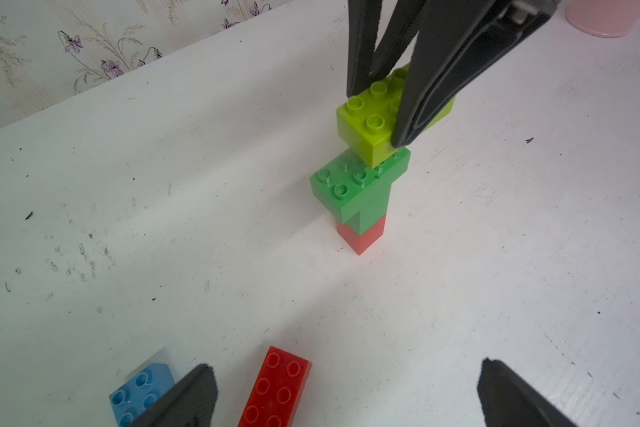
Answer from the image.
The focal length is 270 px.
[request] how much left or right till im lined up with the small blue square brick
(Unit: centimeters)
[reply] 14.3 cm left
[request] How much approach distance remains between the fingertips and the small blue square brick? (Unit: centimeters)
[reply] 6.2 cm
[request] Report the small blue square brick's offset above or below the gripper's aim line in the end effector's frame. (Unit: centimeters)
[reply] 9.7 cm down
